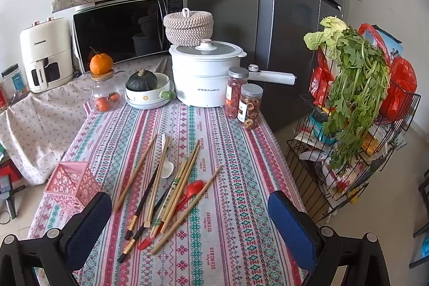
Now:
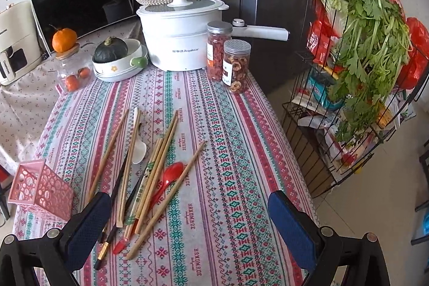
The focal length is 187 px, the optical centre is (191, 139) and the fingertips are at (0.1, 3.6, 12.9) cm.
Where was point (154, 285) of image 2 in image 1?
[173, 277]
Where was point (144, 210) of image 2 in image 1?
[169, 214]
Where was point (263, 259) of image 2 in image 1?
[267, 258]
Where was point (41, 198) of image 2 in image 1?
[81, 193]
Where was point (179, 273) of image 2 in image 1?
[196, 267]
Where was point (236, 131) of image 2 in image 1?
[247, 159]
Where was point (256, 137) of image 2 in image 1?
[263, 164]
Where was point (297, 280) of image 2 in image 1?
[296, 277]
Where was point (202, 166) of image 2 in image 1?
[218, 184]
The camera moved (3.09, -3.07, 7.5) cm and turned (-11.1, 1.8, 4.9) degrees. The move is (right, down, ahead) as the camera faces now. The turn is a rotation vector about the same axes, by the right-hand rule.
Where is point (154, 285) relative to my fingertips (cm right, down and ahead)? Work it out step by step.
Same point in image 1: (173, 277)
Lens distortion: too large to triangulate
Depth by eye ~ 19.2 cm
Right of the camera ~ -4.9 cm
Down from the camera ~ 19.8 cm
Offset = (right, down, depth) - fingertips = (-4.9, 19.8, 19.2) - (0.1, 3.6, 12.9) = (-5.0, 16.2, 6.3) cm
If I closed now, would that point be between the fingertips? no
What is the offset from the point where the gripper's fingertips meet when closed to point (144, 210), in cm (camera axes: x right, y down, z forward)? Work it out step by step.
Same point in image 1: (169, 214)
Lens distortion: small
Corrected for the turn = (169, 214) rotated by (11.1, -1.8, -4.9) degrees = (169, 176)
Disparity in y = 176 - 210 = -34 px
Pixels from centre = 176 - 139 = 37 px
Depth = (focal length * move down - pixels from centre * move ahead) / disparity = (187 * (-3.07) - 37 * 7.5) / (-34) = (-574.09 - 277.5) / (-34) = -851.59 / (-34) = 25.0 cm
Right of the camera ~ -6.7 cm
Down from the camera ~ 10.2 cm
Offset = (right, down, depth) - fingertips = (-6.7, 10.2, 25.0) - (0.1, 3.6, 12.9) = (-6.8, 6.6, 12.1) cm
If I closed now, would that point be between the fingertips? no
